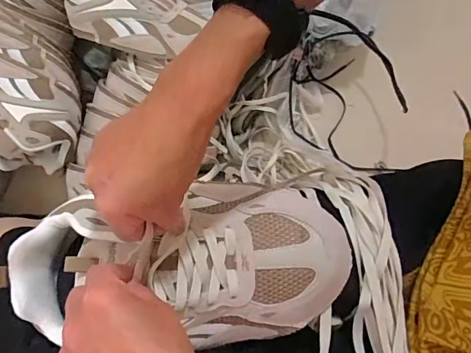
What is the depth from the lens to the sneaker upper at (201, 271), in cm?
32.0
